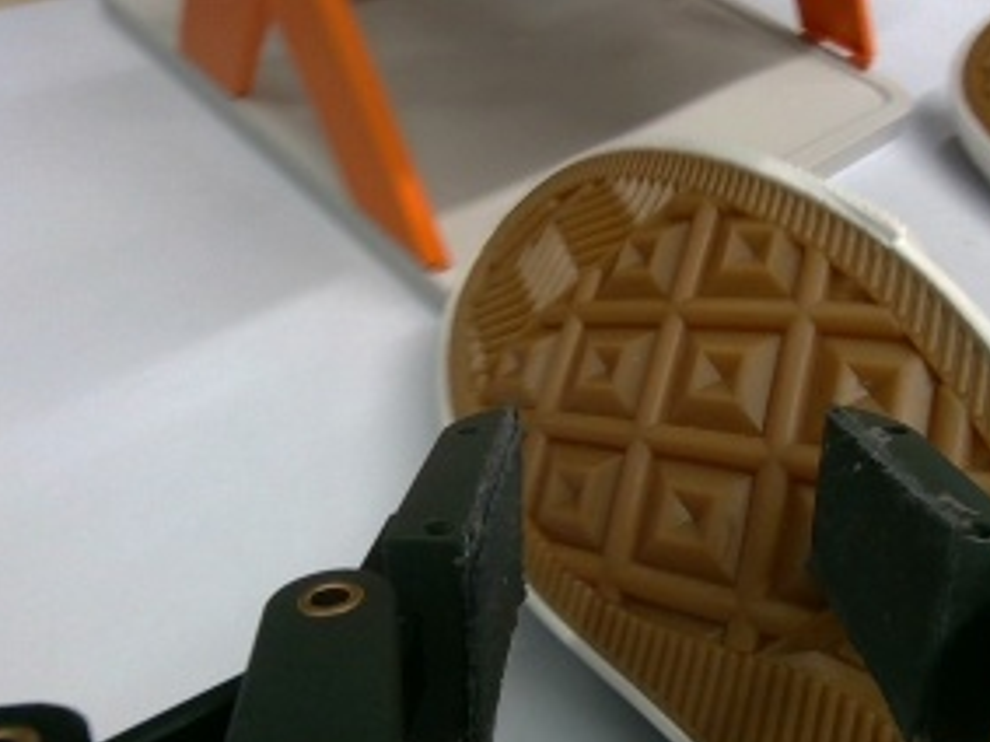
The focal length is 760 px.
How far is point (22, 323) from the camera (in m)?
0.197
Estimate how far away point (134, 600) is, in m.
0.156
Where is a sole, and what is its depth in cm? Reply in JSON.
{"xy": [690, 302], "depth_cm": 15.3}
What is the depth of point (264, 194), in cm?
24.3
